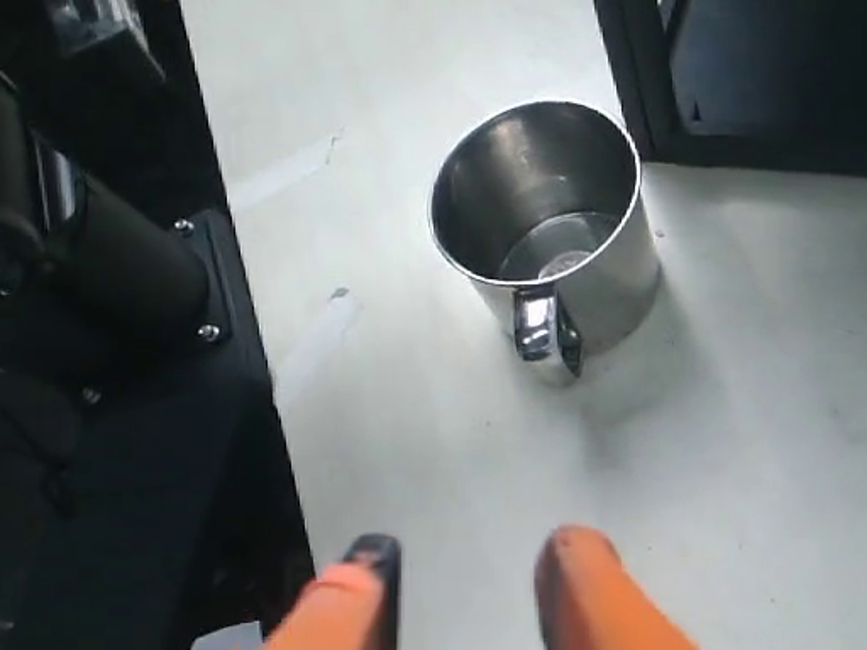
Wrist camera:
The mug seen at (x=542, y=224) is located 29 cm from the end effector's fingertips.
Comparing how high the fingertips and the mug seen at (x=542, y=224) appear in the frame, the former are lower.
